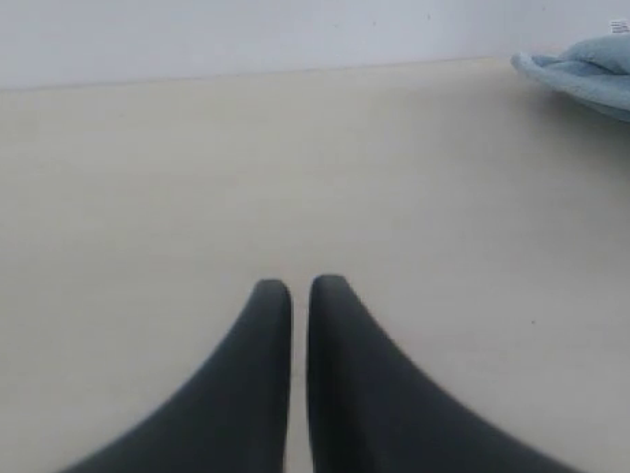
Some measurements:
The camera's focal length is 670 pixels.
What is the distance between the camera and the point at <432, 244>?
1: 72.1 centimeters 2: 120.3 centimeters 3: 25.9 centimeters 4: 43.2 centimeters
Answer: 4
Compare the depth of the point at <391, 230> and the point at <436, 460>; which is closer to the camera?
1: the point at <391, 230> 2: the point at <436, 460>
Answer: 2
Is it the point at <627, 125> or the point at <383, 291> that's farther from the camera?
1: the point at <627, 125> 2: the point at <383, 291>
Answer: 1
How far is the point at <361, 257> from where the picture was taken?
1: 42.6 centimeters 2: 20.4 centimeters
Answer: 1
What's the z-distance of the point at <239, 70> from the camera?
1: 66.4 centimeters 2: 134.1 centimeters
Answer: 1
